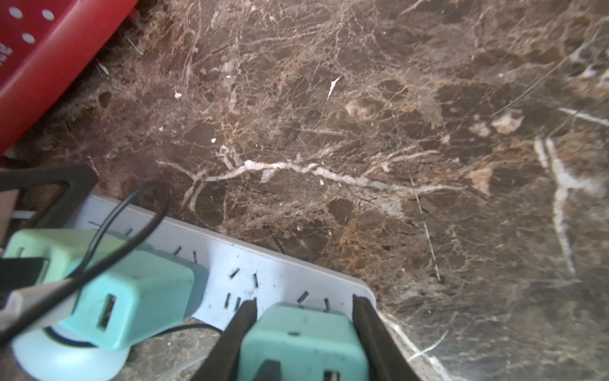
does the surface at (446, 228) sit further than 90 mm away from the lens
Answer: yes
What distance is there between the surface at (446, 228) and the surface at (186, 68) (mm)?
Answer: around 236 mm
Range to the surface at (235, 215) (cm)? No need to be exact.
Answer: around 16 cm
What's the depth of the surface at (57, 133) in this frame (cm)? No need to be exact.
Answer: around 22 cm
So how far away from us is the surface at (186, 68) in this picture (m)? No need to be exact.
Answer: around 0.19 m
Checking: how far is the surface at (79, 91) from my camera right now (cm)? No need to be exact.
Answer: around 22 cm
